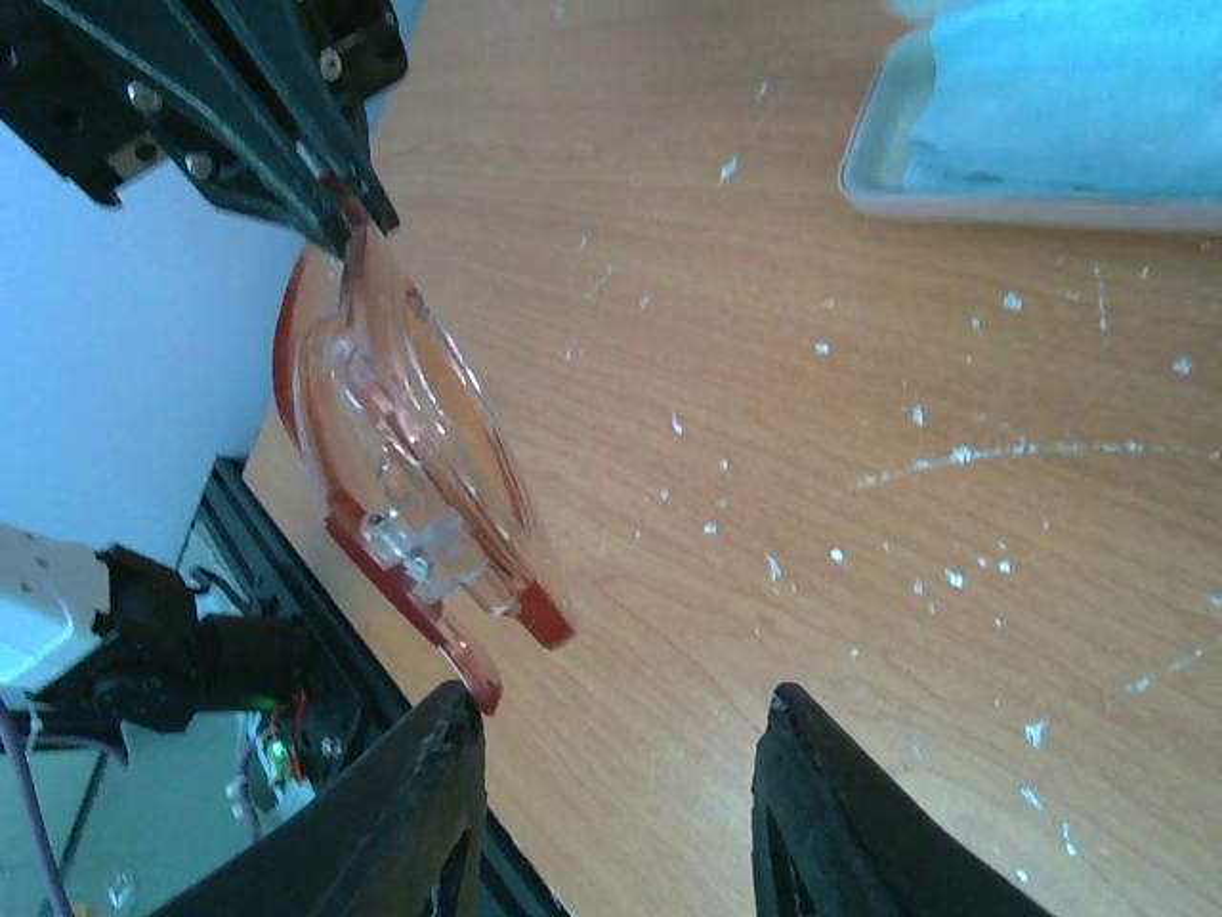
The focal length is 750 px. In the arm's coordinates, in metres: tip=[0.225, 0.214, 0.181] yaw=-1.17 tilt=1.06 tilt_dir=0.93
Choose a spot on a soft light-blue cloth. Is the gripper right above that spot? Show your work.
Soft light-blue cloth: pixel (1062, 96)
Spot straight below the gripper: (1024, 724)
Offset right in the picture ~ 0.051 m
Offset up in the picture ~ 0.188 m
Picture right, in the arm's axes = (cos(yaw), sin(yaw)) = (cos(-1.17), sin(-1.17)) = (0.390, -0.921)
Picture up, in the arm's axes = (-sin(yaw), cos(yaw)) = (0.921, 0.390)
Move = offset right * picture right + offset up * picture up = 0.051 * (0.390, -0.921) + 0.188 * (0.921, 0.390) = (0.193, 0.026) m
Target = tip + move = (0.225, 0.214) + (0.193, 0.026) = (0.418, 0.240) m
Distance to move = sqrt(0.193**2 + 0.026**2) = 0.195 m
Lined up (within 0.02 m)? 0.195 >= 0.02, so no
